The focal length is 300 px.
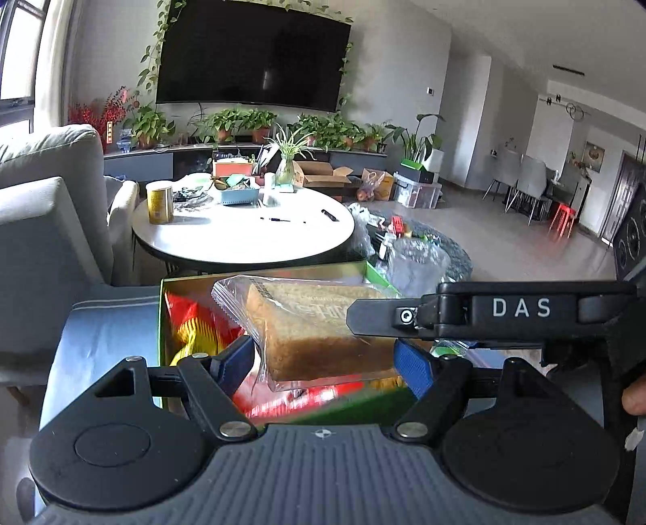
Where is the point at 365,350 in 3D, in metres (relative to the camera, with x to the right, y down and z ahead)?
(0.020, 0.038, 0.138)

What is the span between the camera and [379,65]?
98.30 inches

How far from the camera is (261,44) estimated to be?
191.2 centimetres

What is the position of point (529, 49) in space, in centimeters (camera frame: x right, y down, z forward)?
(295.0, -314.6, 265.0)

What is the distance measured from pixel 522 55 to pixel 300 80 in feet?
11.42

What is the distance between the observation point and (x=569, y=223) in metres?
3.54

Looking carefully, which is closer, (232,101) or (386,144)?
(232,101)

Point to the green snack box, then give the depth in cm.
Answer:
(162, 323), 25.8 cm

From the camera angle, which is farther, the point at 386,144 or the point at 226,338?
the point at 386,144

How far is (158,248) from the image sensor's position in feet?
2.26

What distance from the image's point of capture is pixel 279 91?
222.5 centimetres

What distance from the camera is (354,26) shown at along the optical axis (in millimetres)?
2154

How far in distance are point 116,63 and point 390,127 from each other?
8.708 feet

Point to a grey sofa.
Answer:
(44, 225)

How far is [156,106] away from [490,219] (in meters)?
3.56

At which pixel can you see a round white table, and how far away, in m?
(242, 233), 0.822 m

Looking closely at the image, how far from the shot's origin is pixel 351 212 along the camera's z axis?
1188 millimetres

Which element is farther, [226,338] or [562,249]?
[562,249]

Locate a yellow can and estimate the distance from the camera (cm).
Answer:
(159, 202), 77.9 cm

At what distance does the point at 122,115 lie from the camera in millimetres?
1627

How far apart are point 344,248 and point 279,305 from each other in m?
0.76
